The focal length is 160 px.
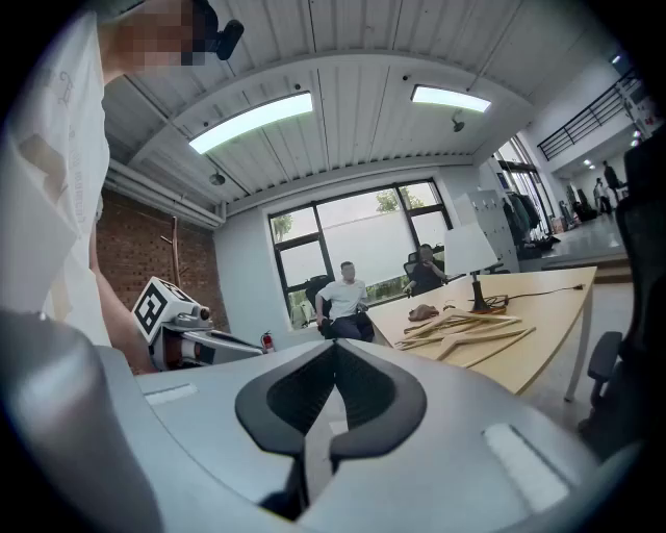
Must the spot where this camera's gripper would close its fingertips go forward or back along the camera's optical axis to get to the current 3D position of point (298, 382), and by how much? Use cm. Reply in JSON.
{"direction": "back", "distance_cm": 3.9}

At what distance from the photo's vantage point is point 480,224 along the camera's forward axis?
6.642 ft

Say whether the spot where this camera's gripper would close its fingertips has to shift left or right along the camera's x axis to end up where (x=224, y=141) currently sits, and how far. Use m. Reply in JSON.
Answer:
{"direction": "left", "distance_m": 1.035}

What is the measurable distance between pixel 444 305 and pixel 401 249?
7.144ft

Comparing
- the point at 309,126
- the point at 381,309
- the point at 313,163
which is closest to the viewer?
the point at 381,309

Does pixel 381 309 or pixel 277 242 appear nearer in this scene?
pixel 381 309

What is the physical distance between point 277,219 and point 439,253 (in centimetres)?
325.0

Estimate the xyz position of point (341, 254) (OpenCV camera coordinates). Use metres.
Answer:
(0.105, -0.105, 2.775)

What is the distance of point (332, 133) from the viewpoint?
1.754 meters

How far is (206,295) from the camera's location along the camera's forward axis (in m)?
2.069

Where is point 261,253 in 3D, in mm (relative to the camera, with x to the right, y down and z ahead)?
(-1272, -118, 2540)

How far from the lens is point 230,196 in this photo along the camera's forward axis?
91.44 inches

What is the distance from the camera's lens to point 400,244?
9.126 ft

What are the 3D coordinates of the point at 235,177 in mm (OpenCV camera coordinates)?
(-1505, -1246, 1962)

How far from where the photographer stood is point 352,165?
8.283 ft

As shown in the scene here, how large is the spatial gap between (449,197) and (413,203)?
2.399ft

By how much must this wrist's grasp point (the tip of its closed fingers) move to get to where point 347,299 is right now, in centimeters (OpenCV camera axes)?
(14.5, 43.1, 180.6)

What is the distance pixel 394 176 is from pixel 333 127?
1.505 meters

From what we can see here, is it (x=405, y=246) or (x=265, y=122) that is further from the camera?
(x=405, y=246)

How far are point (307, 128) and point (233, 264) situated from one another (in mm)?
2438

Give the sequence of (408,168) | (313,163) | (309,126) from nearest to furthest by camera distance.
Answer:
(309,126) < (313,163) < (408,168)

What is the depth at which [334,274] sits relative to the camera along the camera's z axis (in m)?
2.737

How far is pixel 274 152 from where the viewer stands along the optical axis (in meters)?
1.795

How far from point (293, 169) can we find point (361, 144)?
1124 mm

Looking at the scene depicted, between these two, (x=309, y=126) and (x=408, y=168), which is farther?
(x=408, y=168)

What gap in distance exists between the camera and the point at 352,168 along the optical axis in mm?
2519

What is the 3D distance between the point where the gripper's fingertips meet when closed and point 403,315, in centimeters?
83.4
